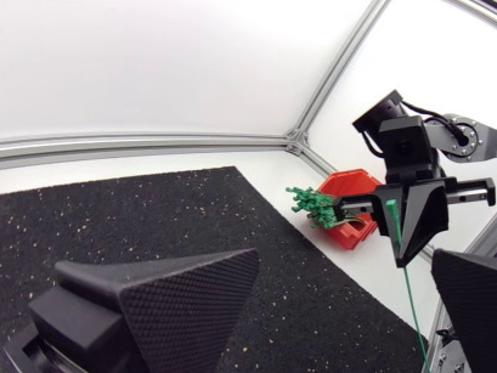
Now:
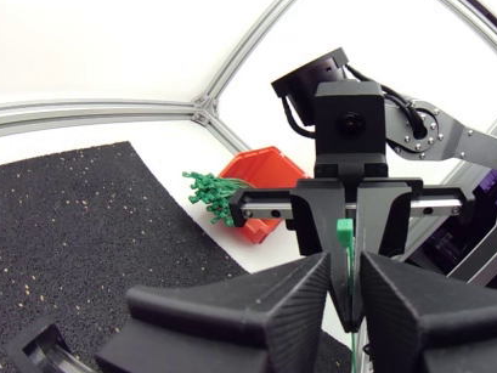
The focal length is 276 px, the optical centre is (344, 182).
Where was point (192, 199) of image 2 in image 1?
[295, 209]
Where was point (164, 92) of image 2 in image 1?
[260, 127]
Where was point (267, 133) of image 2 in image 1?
[355, 158]
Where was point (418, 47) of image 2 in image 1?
[476, 69]
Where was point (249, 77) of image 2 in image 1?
[333, 111]
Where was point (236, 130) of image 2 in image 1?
[325, 157]
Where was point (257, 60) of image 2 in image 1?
[337, 96]
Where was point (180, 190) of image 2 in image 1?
[283, 204]
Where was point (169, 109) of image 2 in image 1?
[266, 142]
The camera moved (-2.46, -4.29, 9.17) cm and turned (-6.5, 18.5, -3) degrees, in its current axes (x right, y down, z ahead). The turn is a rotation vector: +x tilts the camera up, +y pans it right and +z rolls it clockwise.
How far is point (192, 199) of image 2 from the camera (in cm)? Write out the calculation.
Same point in image 1: (295, 209)
Lens distortion: too large to triangulate
Depth by eye ≈ 38.8 cm
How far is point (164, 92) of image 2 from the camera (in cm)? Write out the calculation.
Same point in image 1: (260, 127)
Lens distortion: too large to triangulate
Depth by eye ≈ 58.1 cm
